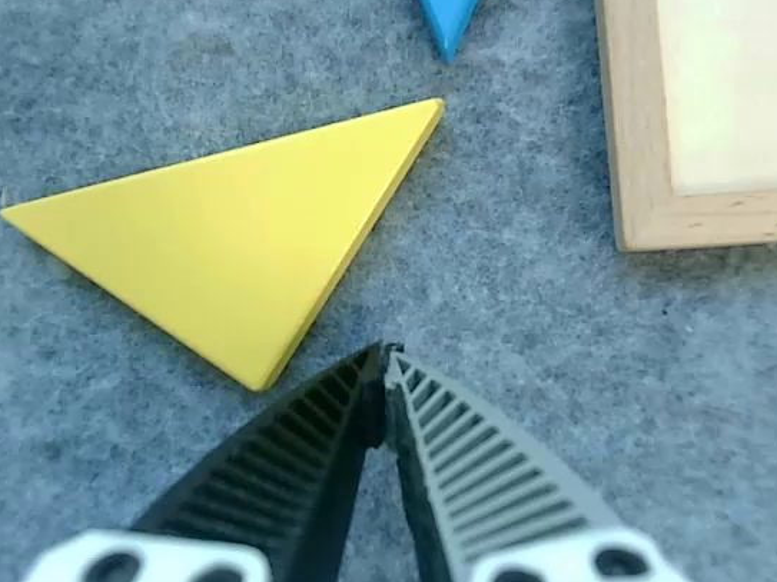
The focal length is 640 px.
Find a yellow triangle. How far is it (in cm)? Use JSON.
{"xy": [233, 235], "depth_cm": 12.4}
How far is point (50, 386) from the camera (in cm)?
13.6
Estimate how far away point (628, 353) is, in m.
0.124
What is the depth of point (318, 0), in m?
0.135
